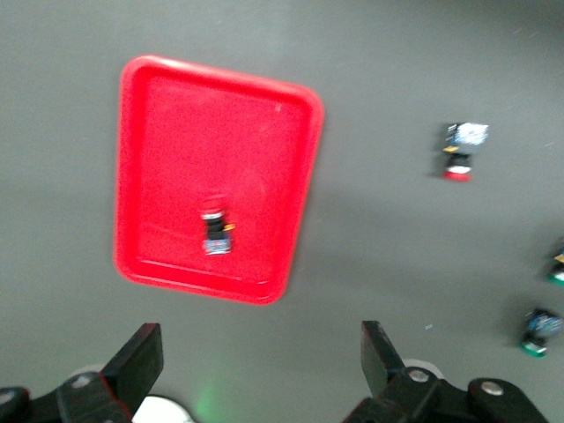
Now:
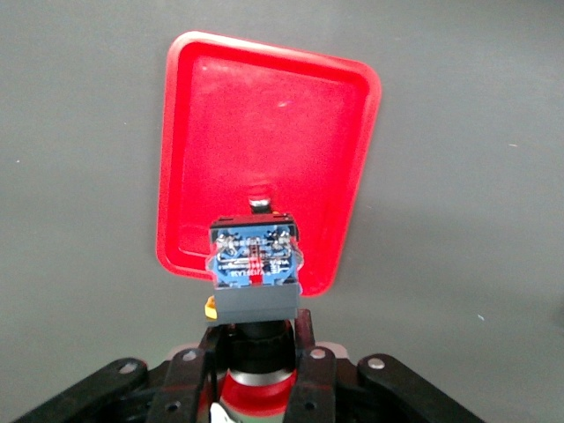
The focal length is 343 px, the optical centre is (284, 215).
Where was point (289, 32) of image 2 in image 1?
[238, 56]
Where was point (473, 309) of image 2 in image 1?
[419, 317]
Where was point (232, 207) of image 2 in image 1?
[188, 218]
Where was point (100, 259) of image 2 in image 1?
[62, 266]
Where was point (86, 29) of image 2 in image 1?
[45, 49]
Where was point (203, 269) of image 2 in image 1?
[160, 277]
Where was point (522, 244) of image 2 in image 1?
[462, 256]
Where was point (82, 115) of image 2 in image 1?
[42, 130]
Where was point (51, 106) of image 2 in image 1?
[12, 120]
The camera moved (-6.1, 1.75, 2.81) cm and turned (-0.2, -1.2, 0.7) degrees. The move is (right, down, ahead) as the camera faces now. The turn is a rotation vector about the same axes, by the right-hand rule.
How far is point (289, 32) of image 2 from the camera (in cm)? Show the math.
Same point in image 1: (238, 56)
Lens distortion: small
Without the rotation = (238, 56) rotated by (0.2, 1.2, -0.7) degrees = (243, 55)
Parallax in x = 243 − 289 = -46 px
Pixels from centre = 243 − 284 = -41 px
Depth = (focal length × move right − pixels from centre × move ahead) / parallax = (343 × (-6.1) − (-41) × 2.81) / (-46) = (-2092.3 − (-115.21)) / (-46) = -1977.09 / (-46) = 43.0 cm
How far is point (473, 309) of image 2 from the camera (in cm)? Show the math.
Same point in image 1: (419, 317)
Lens distortion: small
Without the rotation = (419, 317) rotated by (0.2, 1.2, -0.7) degrees = (428, 315)
Parallax in x = 428 − 473 = -45 px
Pixels from centre = 428 − 284 = 144 px
Depth = (focal length × move right − pixels from centre × move ahead) / parallax = (343 × (-6.1) − 144 × 2.81) / (-45) = (-2092.3 − 404.64) / (-45) = -2496.94 / (-45) = 55.5 cm
